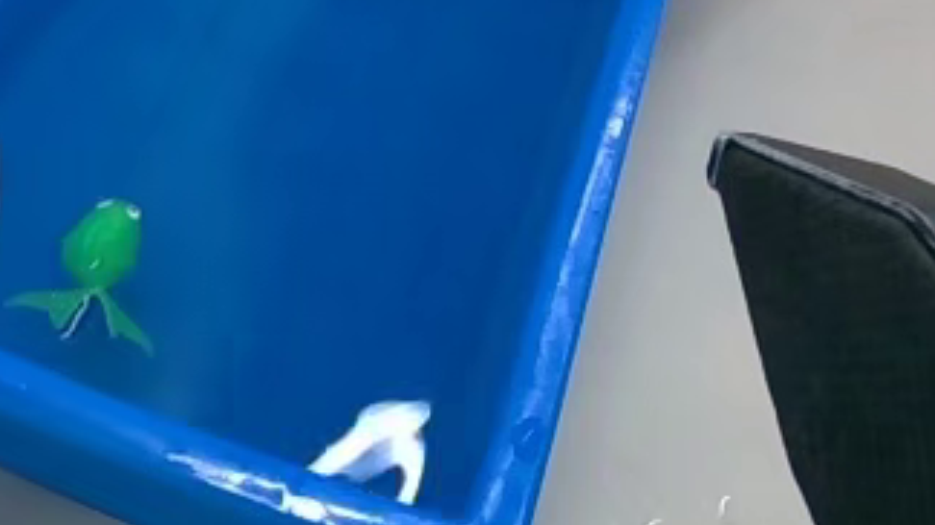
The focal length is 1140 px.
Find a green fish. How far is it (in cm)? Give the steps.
Location: (105, 240)
Opposite edges: (80, 321), (105, 200)
Apparent size = √((105 − 80)² + (321 − 200)²) = 124 px
Physical size ≈ 2.9 cm
Depth = focal length × physical size ÷ apparent size = 1140 × 2.9 ÷ 124 = 26.7 cm
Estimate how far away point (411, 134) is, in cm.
30.4
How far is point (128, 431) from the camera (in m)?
0.191
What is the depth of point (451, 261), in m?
0.277
